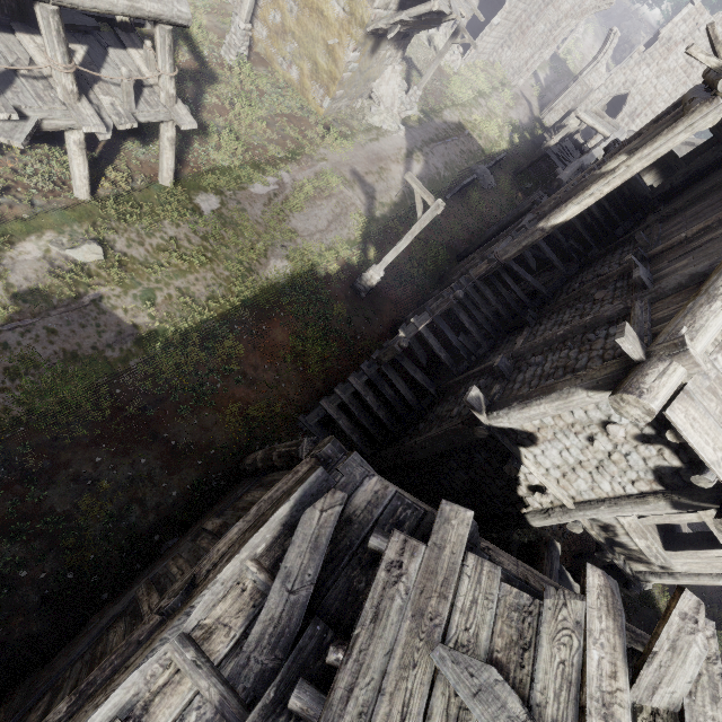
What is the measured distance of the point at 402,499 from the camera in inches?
192

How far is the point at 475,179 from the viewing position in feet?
75.2

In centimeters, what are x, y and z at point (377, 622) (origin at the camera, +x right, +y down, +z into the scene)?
(15, 247, 341)

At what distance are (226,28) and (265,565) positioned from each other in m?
23.0

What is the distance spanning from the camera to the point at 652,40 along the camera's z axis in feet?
94.3

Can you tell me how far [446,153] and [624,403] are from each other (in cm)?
2185

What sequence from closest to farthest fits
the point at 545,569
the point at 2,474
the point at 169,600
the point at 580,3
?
the point at 169,600 < the point at 545,569 < the point at 2,474 < the point at 580,3

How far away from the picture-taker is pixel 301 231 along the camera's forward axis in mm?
14172

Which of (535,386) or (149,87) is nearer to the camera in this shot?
(535,386)

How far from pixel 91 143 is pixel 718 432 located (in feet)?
55.9

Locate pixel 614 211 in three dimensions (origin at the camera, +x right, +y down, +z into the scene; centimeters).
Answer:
(821, -485, 1170)

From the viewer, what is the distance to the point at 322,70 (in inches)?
651

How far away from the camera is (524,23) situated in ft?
96.8

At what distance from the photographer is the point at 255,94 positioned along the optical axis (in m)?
16.2

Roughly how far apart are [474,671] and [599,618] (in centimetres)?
138

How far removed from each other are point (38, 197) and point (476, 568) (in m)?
13.5

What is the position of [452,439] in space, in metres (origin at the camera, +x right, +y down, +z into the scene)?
(2.07, 1.77, 8.13)

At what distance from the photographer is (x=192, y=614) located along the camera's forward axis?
3703 mm

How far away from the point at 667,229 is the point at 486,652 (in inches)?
430

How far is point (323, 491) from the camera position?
4.84 m

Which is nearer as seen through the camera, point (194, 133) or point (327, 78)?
point (194, 133)

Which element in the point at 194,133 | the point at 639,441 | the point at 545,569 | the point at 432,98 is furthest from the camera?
the point at 432,98

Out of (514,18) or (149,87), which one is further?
(514,18)
